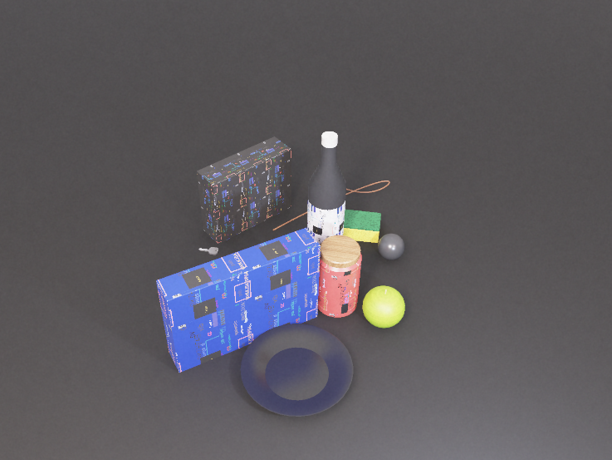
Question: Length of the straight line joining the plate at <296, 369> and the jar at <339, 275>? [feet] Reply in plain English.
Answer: The 3D distance between the plate at <296, 369> and the jar at <339, 275> comes to 0.6 feet.

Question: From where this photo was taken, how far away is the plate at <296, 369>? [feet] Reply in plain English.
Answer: By my estimate, the plate at <296, 369> is 4.2 feet from the camera.

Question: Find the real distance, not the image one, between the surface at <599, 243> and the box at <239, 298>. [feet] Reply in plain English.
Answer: The distance from the surface at <599, 243> to the box at <239, 298> is 2.7 feet.

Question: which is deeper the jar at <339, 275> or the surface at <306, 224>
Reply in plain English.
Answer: As for the jar at <339, 275> and the surface at <306, 224>, the farther away is the surface at <306, 224>.

